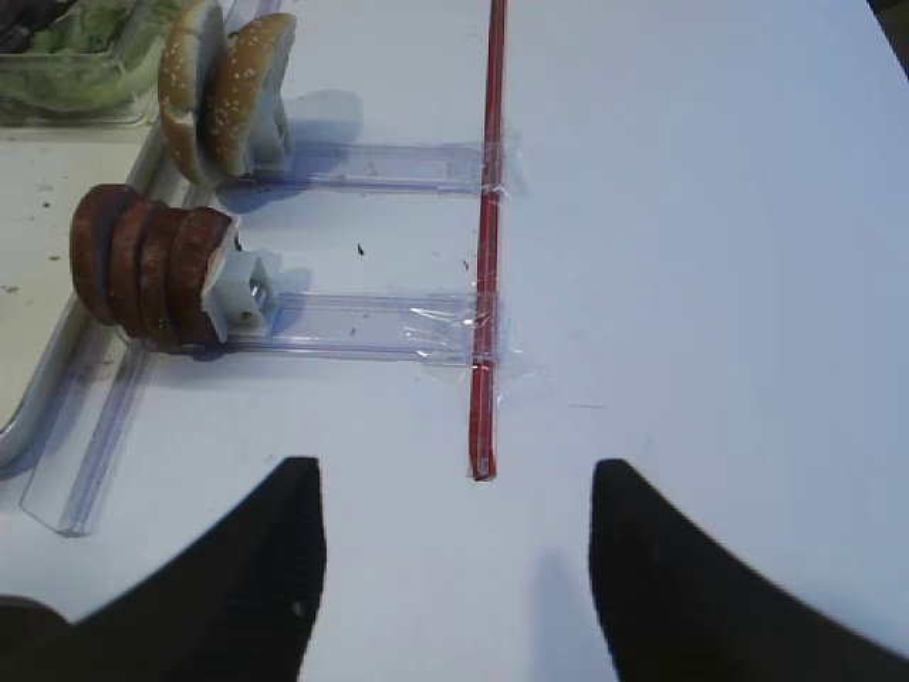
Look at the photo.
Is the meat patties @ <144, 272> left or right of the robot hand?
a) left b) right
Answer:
a) left
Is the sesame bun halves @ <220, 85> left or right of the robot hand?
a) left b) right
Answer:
a) left
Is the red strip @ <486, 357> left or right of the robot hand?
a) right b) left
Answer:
a) right
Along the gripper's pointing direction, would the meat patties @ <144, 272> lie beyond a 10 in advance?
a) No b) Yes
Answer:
a) No
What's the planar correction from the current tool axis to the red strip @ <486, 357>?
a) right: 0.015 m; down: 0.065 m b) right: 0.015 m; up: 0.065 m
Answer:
a) right: 0.015 m; down: 0.065 m
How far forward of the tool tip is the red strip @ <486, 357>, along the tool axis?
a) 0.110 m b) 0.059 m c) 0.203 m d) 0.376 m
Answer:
c) 0.203 m
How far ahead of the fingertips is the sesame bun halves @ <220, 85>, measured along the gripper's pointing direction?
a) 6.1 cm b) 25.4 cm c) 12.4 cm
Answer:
b) 25.4 cm
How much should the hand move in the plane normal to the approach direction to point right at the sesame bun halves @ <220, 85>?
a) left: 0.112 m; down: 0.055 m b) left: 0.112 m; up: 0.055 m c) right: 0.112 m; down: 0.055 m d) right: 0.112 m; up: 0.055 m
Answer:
b) left: 0.112 m; up: 0.055 m
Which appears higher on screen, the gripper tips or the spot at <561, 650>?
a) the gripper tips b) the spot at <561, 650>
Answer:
a) the gripper tips
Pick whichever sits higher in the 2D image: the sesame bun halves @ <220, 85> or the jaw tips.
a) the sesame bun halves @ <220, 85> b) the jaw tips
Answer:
a) the sesame bun halves @ <220, 85>
